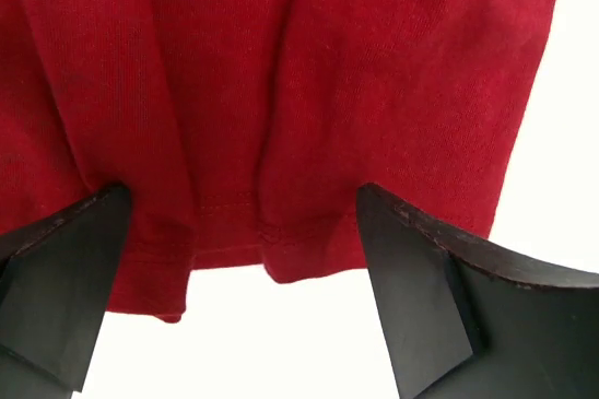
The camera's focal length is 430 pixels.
- Forward distance along the gripper's pointing direction, fingertips to the cloth @ column 243, row 48?
- Approx. 0.9 in
- What is the lateral distance, with direction, from the gripper tips to the cloth @ column 243, row 48?
- Right: 0.1 in
